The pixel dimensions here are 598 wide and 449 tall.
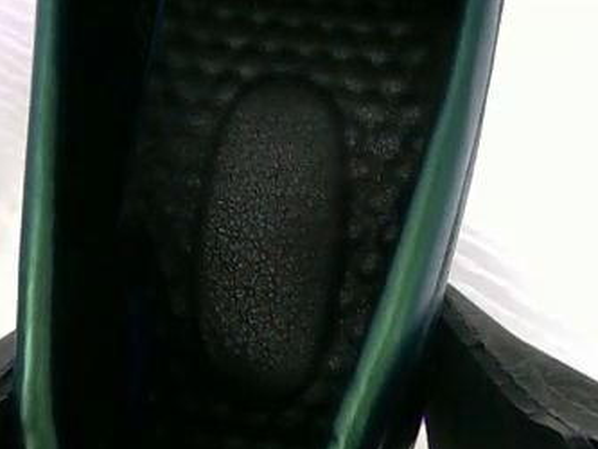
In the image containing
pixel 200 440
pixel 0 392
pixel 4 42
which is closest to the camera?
pixel 0 392

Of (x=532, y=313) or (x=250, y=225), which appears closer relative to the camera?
(x=250, y=225)

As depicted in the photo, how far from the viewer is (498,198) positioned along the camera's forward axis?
0.788 ft

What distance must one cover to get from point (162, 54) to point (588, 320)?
177 mm

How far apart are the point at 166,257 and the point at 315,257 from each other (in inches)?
1.14

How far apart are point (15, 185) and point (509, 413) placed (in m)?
0.202

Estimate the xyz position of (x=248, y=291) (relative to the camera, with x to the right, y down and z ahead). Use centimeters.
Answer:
(-1.0, 1.3, 13.7)

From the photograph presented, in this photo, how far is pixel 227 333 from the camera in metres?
0.136

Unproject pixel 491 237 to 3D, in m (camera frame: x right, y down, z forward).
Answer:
(0.065, 0.004, 0.242)

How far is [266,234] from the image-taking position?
0.140 metres

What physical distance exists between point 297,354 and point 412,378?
0.037m

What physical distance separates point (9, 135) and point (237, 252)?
13.5 centimetres

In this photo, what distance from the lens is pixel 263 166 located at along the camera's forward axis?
0.142 meters

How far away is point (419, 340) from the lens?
0.330ft

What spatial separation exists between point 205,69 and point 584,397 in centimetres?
9.6

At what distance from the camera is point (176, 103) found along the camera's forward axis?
14.3 cm

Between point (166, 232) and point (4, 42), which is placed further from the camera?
point (4, 42)

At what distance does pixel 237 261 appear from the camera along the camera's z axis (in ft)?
0.455

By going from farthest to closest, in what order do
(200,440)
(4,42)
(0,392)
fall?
(4,42) > (200,440) > (0,392)

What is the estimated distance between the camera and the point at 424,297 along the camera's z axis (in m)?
0.100

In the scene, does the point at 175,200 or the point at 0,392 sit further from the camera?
the point at 175,200

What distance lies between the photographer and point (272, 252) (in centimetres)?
13.9

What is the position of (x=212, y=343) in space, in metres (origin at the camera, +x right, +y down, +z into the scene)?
(-0.016, 0.023, 0.136)
